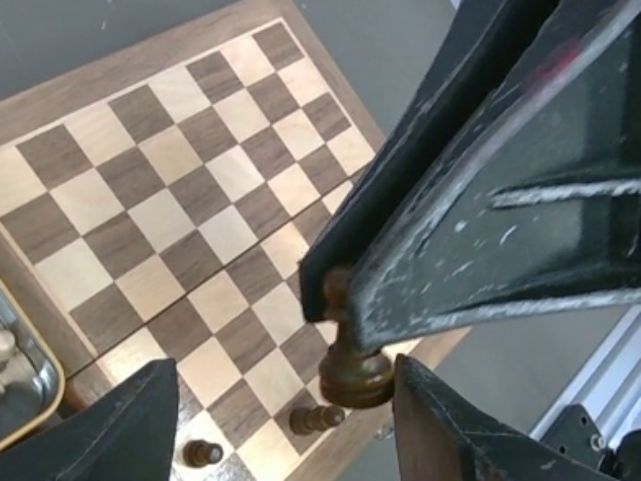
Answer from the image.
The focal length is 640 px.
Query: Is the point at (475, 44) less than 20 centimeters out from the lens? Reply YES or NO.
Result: YES
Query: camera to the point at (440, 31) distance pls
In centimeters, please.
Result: 60.4 centimeters
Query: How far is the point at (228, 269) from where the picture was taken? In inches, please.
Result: 15.0 inches
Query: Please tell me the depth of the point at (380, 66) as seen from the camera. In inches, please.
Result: 21.5 inches
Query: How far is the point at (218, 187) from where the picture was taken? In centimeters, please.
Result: 39.6 centimeters
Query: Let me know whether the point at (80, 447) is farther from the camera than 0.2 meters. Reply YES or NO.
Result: NO
